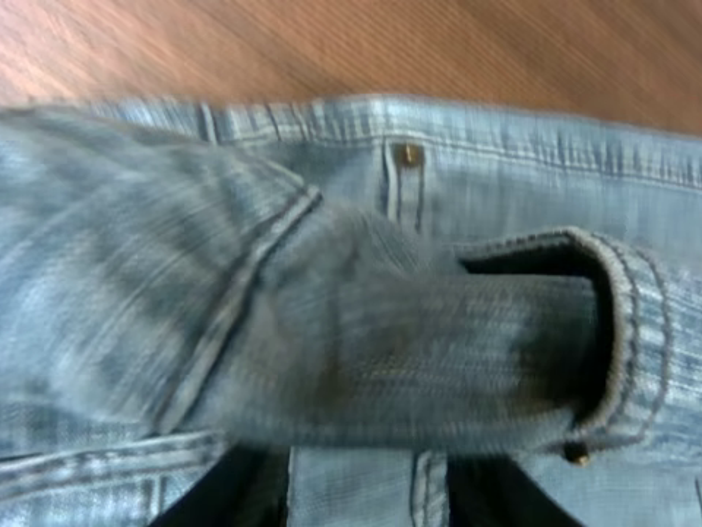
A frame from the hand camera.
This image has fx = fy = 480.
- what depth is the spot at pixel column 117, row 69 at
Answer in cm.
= 12.8
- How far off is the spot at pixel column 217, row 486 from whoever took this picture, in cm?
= 6.4
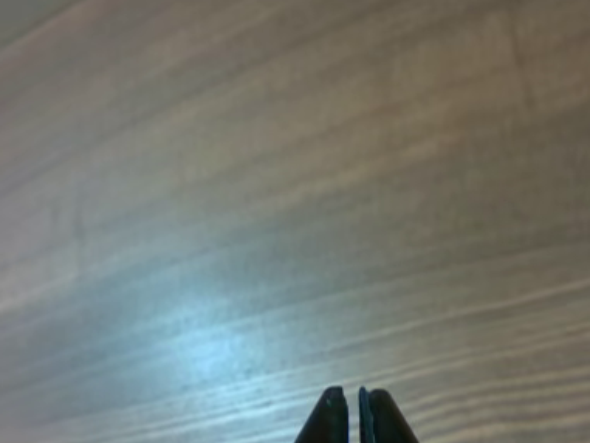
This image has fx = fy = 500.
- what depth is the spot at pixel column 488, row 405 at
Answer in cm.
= 29.6
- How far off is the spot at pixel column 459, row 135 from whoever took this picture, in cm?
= 36.0
